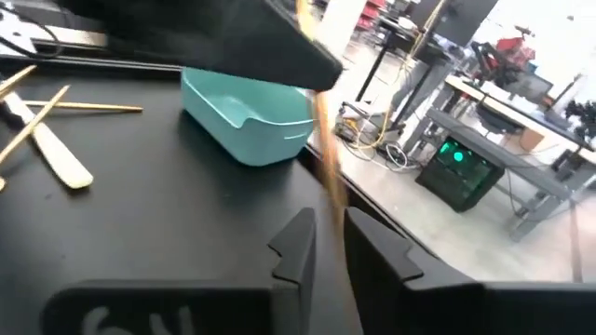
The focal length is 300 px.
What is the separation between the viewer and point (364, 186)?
225.7cm

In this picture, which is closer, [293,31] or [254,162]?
[293,31]

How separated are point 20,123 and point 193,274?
0.26 meters

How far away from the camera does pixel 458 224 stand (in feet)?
7.52

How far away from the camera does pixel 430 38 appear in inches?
102.60

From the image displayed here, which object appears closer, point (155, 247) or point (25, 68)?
point (155, 247)

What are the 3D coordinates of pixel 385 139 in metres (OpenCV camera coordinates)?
(0.827, -0.296, 3.014)

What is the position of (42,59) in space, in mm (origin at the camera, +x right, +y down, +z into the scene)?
(-343, -145, 394)

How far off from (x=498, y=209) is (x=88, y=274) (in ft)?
10.67

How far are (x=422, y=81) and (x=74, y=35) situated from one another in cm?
293.2

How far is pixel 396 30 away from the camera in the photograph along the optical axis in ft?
9.31

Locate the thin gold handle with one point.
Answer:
(334, 184)

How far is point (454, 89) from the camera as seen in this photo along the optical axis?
103.69 inches

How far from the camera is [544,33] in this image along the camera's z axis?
3.04 meters

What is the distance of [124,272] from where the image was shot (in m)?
0.24

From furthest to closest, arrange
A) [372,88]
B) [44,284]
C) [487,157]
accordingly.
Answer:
[372,88] > [487,157] > [44,284]

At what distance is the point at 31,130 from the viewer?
312 mm

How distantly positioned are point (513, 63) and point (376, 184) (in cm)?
194.3
